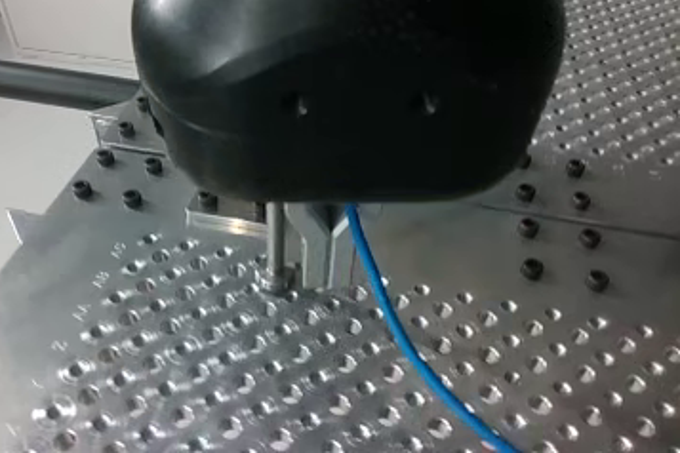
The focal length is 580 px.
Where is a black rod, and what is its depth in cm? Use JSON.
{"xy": [48, 86], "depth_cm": 46.5}
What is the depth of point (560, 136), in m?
0.372
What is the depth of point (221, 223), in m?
0.308
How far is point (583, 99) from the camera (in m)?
0.405
